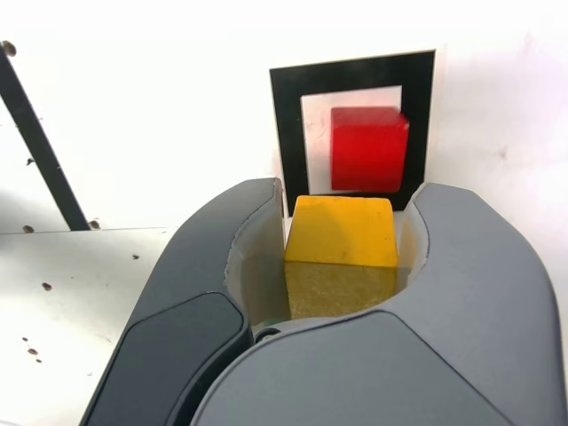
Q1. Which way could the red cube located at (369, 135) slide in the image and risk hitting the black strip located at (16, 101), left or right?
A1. Left

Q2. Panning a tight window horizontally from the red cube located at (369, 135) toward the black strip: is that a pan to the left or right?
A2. Left

